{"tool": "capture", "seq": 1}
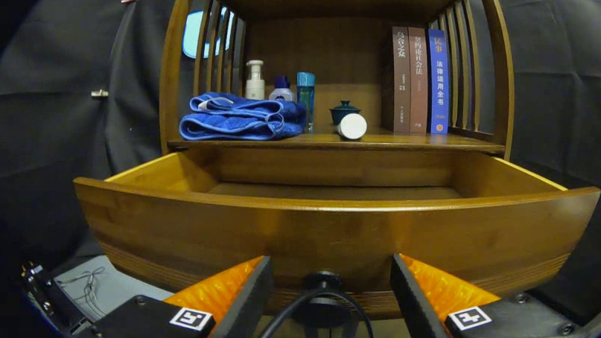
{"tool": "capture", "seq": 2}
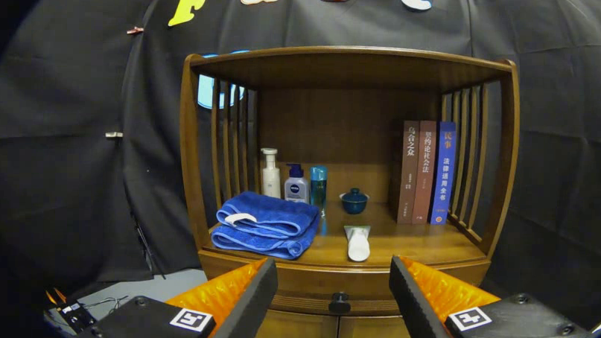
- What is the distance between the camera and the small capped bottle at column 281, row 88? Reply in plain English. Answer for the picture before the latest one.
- The camera sees the small capped bottle at column 281, row 88 at a depth of 53.7 centimetres.
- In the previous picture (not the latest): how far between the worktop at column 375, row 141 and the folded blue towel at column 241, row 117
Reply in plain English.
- The distance of the worktop at column 375, row 141 from the folded blue towel at column 241, row 117 is about 19.0 centimetres.
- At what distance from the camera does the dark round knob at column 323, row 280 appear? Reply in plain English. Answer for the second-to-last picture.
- The image puts the dark round knob at column 323, row 280 at a depth of 14.8 centimetres.
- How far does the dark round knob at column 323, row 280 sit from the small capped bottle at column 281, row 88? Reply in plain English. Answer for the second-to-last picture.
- In the real scene, the small capped bottle at column 281, row 88 and the dark round knob at column 323, row 280 are separated by 49.5 centimetres, point to point.
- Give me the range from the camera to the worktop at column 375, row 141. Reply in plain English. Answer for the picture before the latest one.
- Measured from the camera, the worktop at column 375, row 141 is 30.8 centimetres away.
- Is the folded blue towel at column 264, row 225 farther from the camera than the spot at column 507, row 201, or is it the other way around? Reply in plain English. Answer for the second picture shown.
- Between the folded blue towel at column 264, row 225 and the spot at column 507, row 201, the object deeper in the scene is the folded blue towel at column 264, row 225.
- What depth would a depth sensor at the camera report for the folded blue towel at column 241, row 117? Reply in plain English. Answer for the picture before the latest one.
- From the lens, the folded blue towel at column 241, row 117 is about 33.8 centimetres away.
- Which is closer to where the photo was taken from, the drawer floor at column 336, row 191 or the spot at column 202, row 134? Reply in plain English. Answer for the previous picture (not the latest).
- Of the drawer floor at column 336, row 191 and the spot at column 202, row 134, the one in front from the camera's view is the spot at column 202, row 134.
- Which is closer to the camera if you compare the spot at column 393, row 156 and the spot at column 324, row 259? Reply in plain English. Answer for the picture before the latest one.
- Checking the spot at column 393, row 156 against the spot at column 324, row 259, the one with less depth is the spot at column 324, row 259.
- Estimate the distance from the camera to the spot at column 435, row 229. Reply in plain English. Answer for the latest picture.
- Seen from the camera, the spot at column 435, row 229 lies at a depth of 46.2 centimetres.
